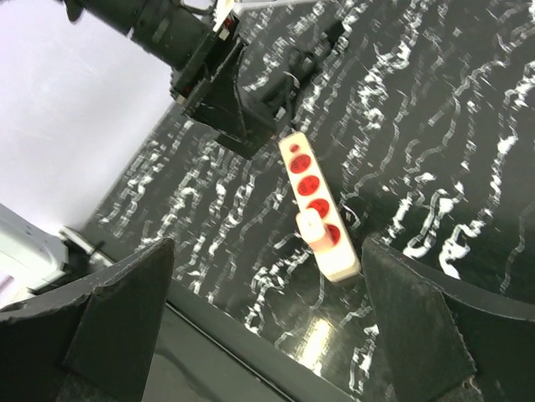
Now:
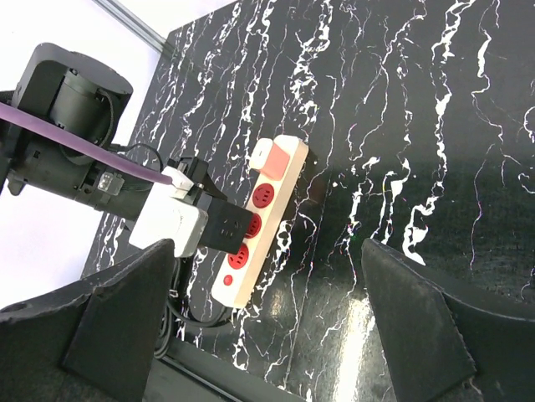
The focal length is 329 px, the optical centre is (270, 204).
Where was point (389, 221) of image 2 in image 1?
[433, 233]
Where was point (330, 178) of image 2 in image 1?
[381, 181]
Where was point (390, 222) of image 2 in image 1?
[434, 234]
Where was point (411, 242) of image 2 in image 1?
[449, 255]
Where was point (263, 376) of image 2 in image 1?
[274, 342]
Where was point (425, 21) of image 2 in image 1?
[504, 68]
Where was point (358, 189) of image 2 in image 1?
[406, 197]
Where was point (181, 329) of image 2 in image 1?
[195, 283]
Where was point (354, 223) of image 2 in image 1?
[398, 227]
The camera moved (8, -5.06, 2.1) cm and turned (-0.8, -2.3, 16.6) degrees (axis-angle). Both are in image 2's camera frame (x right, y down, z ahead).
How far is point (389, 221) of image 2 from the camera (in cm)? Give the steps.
In image 1: (433, 233)
Lens distortion: small
Without the rotation = (433, 233) rotated by (0.8, 2.3, -16.6) degrees = (450, 178)
Shift in x = 450 − 389 = 61 px
Pixels from centre = 450 − 270 = 180 px
Depth = (focal length × move right − pixels from centre × move ahead) / shift = (329 × 8 − 180 × 2.1) / 61 = (2632 − 378) / 61 = 2254 / 61 = 37.0 cm
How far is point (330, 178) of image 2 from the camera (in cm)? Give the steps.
In image 1: (381, 181)
Lens distortion: small
Without the rotation = (381, 181) rotated by (0.8, 2.3, -16.6) degrees = (384, 143)
Shift in x = 384 − 330 = 54 px
Pixels from centre = 384 − 270 = 114 px
Depth = (focal length × move right − pixels from centre × move ahead) / shift = (329 × 8 − 114 × 2.1) / 54 = (2632 − 239.4) / 54 = 2392.6 / 54 = 44.3 cm
